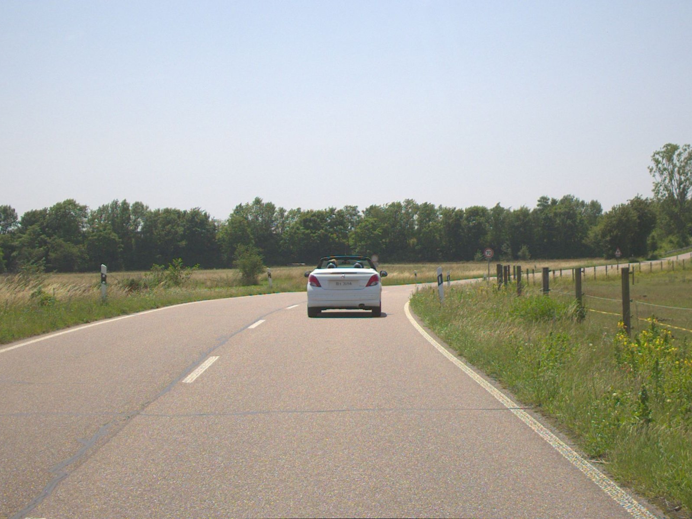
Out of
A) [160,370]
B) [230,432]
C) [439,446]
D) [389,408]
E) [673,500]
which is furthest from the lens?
[160,370]

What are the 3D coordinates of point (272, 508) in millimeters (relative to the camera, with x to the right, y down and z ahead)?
(-421, 1417, 8495)

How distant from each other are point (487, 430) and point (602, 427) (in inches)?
41.3

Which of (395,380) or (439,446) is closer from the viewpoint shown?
(439,446)

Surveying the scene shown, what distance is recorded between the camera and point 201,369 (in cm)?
1815

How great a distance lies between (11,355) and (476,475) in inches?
490

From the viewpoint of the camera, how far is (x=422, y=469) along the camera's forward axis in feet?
32.8

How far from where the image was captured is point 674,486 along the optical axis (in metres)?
8.49

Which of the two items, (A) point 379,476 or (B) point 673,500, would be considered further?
(A) point 379,476

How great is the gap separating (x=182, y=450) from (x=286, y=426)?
154cm

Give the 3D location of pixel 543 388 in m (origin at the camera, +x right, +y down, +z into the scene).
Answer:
(1.92, 1.25, 14.39)

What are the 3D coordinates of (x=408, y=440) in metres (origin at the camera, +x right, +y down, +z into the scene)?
(0.49, 1.40, 11.58)

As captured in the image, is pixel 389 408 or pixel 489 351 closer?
pixel 389 408

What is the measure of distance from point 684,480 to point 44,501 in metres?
3.75

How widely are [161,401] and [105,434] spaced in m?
2.59

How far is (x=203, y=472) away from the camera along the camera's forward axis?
9.85m

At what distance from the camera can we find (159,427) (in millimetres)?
12223

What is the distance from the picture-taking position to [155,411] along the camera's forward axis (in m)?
13.5

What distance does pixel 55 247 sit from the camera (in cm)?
7099

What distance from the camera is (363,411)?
13.5m

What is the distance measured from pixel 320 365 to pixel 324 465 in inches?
340

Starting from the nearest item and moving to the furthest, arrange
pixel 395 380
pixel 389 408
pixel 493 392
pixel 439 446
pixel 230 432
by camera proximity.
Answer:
pixel 439 446
pixel 230 432
pixel 389 408
pixel 493 392
pixel 395 380

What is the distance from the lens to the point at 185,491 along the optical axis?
9124mm
